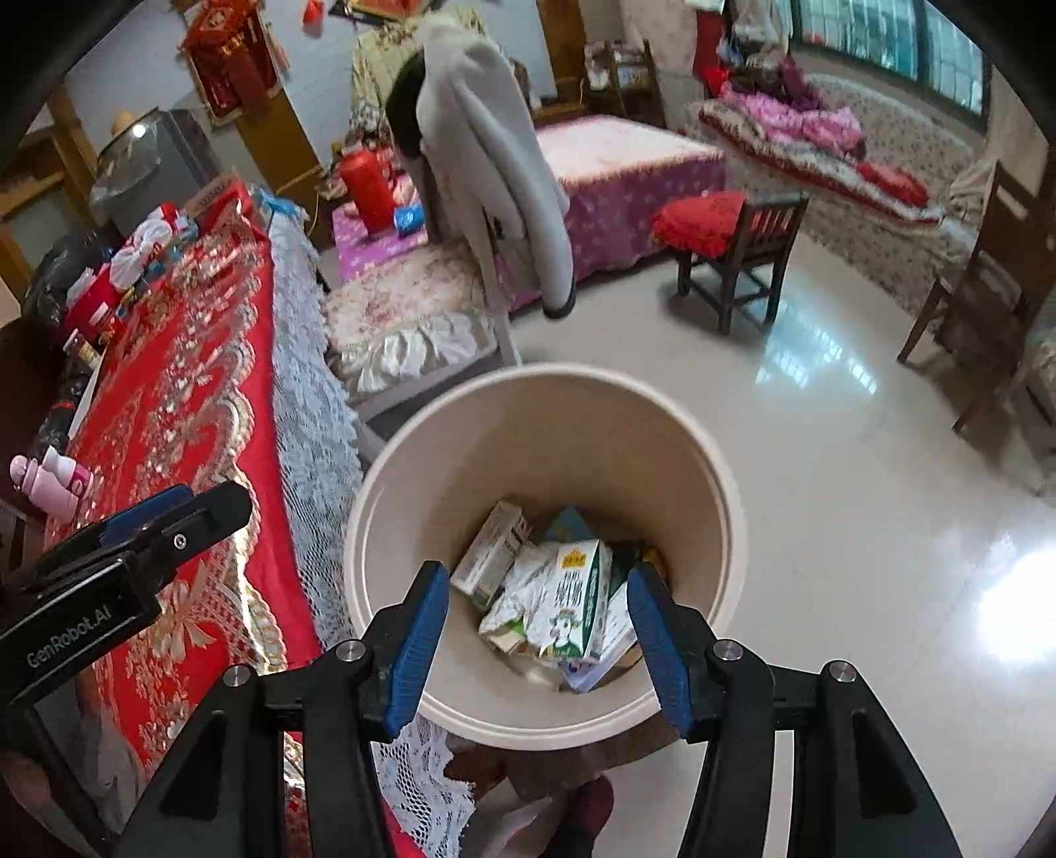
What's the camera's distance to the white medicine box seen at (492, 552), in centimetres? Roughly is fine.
41 centimetres

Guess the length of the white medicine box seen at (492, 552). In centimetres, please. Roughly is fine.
11 centimetres

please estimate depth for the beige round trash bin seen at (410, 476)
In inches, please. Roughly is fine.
13 inches

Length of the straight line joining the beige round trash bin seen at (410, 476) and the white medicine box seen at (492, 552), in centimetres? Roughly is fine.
13 centimetres

